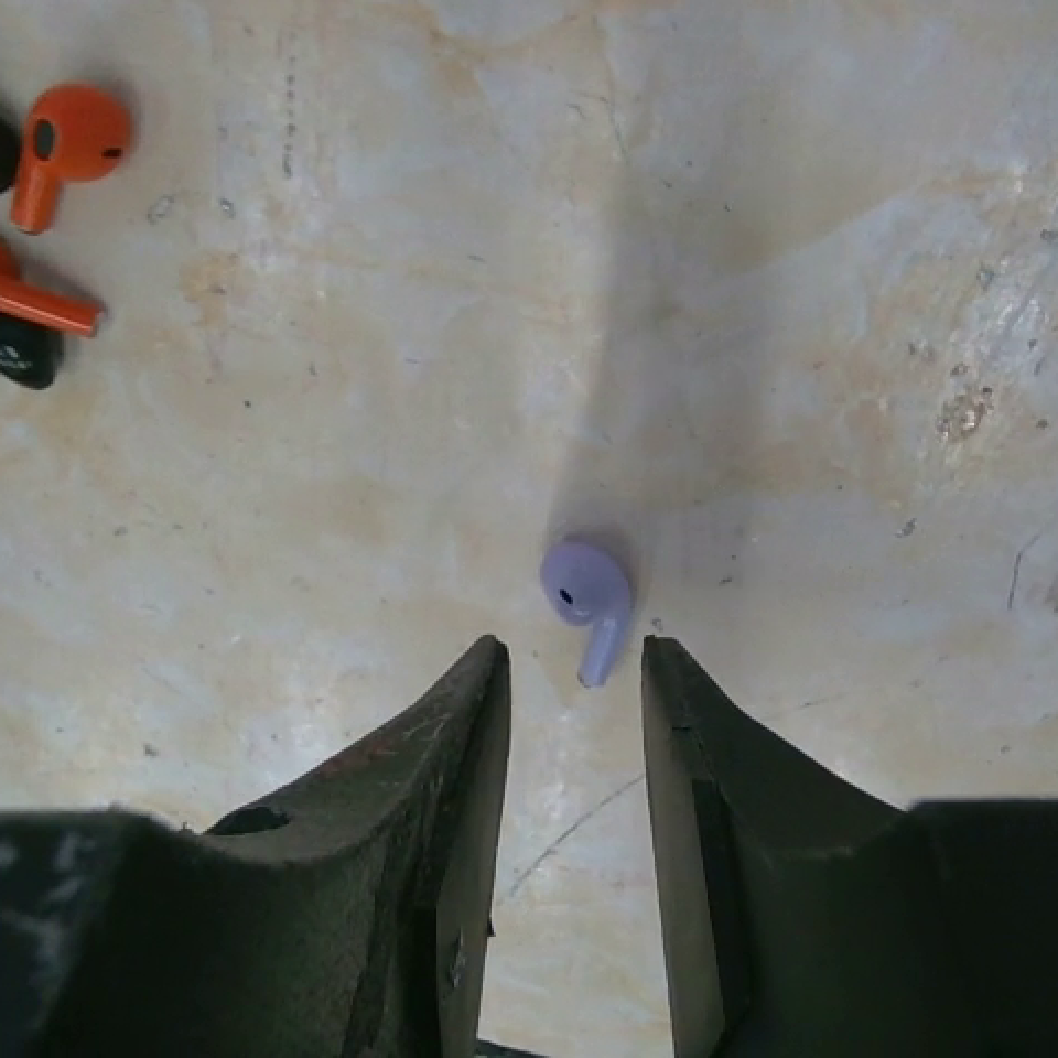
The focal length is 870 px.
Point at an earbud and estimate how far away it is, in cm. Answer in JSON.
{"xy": [585, 583], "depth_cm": 16.5}
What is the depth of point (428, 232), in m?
0.144
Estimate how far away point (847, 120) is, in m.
0.125
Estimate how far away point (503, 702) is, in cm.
13.4
